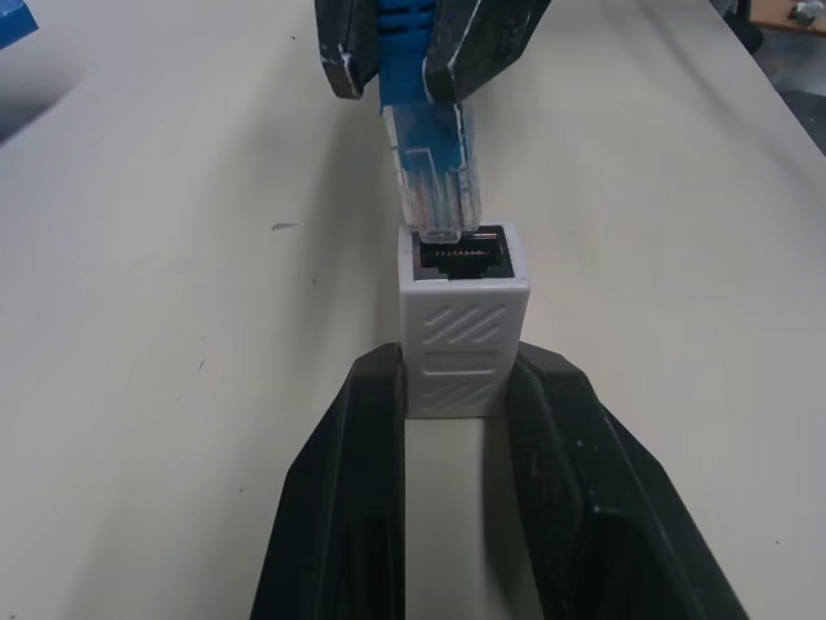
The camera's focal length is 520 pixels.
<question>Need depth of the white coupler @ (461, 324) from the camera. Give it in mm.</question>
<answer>Close to 82 mm.</answer>
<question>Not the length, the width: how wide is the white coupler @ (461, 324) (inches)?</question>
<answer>About 0.8 in across.</answer>
